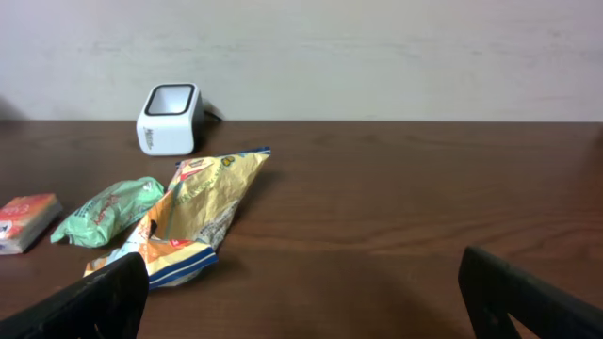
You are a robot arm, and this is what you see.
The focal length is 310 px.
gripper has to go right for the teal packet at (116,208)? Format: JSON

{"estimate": false}

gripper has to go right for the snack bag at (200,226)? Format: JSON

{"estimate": false}

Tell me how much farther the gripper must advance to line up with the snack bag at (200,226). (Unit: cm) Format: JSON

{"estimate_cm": 20.3}

